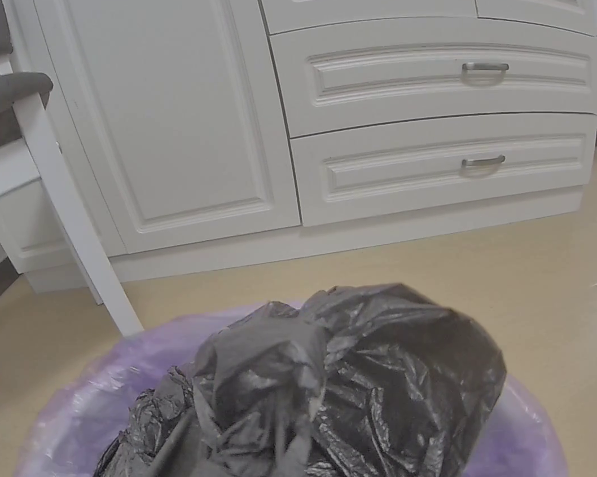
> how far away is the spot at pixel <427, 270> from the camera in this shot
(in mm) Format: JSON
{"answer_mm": 576}
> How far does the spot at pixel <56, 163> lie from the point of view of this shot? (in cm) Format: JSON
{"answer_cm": 19.3}
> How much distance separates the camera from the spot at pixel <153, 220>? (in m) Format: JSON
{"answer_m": 0.569}
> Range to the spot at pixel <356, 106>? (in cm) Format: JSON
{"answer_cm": 50.7}
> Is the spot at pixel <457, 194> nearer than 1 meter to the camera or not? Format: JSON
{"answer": true}
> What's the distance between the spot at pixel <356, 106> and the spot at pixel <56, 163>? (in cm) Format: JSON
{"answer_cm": 47.4}
